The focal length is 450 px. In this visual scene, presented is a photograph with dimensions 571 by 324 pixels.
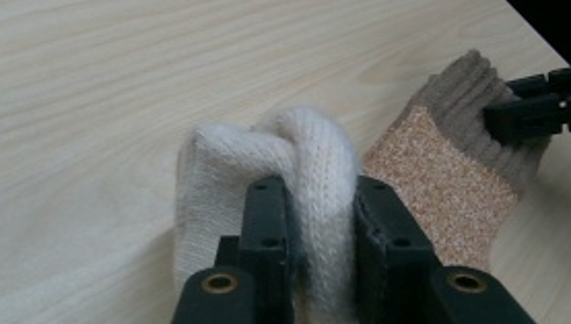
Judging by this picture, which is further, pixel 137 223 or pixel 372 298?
pixel 137 223

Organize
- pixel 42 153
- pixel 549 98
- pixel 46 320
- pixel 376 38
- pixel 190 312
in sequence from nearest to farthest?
pixel 190 312 < pixel 46 320 < pixel 42 153 < pixel 549 98 < pixel 376 38

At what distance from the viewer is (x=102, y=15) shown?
0.236 metres

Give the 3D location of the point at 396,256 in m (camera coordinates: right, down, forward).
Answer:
(0.019, 0.016, 0.076)

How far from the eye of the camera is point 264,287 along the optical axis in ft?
0.255

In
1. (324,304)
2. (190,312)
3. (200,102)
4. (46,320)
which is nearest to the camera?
(190,312)

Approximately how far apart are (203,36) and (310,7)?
0.321ft

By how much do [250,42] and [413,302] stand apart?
8.85 inches

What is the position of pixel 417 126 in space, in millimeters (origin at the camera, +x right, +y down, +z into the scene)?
(78, -21, 266)

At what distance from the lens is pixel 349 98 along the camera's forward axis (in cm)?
28.8

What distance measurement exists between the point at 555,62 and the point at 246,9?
35.6cm

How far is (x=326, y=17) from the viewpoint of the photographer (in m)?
0.325

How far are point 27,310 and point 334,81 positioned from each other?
0.694ft

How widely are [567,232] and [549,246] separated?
3.0 centimetres

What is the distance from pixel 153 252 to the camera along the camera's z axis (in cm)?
18.1

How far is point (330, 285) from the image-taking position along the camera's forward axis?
9.3 cm

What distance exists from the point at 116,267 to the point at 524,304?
0.744 ft

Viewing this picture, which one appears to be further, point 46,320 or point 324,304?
point 46,320

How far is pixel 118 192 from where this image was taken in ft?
0.619

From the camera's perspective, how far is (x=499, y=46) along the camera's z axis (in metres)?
0.429

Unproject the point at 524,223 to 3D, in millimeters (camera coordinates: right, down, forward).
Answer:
(160, 42, 299)

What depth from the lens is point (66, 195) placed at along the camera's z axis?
0.179 m

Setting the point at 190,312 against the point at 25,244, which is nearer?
the point at 190,312
